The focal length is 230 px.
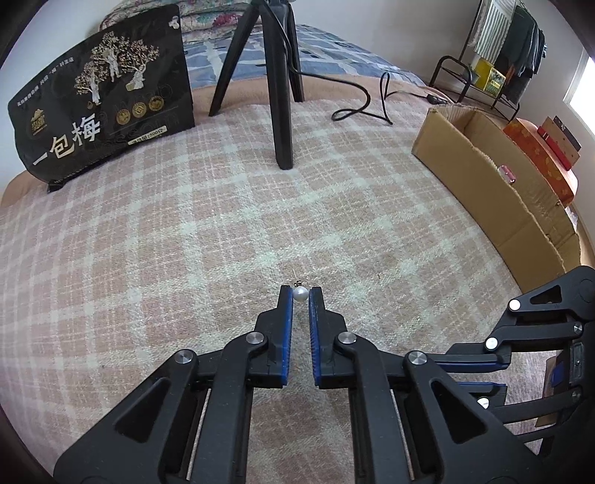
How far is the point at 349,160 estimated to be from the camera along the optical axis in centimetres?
20.4

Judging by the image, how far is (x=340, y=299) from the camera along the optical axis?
136mm

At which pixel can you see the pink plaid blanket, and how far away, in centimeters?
[222, 231], 15.2 centimeters

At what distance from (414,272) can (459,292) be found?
0.151 ft

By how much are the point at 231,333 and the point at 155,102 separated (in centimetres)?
22.1

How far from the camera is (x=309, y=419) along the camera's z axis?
0.097m

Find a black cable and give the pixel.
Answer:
[364,104]

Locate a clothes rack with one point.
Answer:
(498,56)

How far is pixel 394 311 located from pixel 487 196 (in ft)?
0.480

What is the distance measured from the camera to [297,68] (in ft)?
0.681

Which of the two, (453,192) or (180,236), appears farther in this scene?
(453,192)

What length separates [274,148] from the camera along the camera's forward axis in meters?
0.203

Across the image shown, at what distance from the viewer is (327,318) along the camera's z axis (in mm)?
90

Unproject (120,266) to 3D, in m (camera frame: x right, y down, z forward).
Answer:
(-0.128, 0.022, 0.127)

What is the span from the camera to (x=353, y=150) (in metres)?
0.213

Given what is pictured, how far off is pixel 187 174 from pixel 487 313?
0.927 feet

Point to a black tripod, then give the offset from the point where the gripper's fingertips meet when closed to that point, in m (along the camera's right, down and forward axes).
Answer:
(281, 93), offset (-0.014, -0.153, 0.034)

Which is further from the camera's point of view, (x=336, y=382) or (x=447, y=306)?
(x=447, y=306)

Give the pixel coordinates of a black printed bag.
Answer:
[100, 108]

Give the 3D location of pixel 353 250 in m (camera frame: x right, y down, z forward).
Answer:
(0.038, 0.011, 0.154)

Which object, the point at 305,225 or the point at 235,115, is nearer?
the point at 305,225

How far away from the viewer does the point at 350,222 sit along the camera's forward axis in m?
0.167

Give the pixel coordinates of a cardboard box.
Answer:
[494, 185]
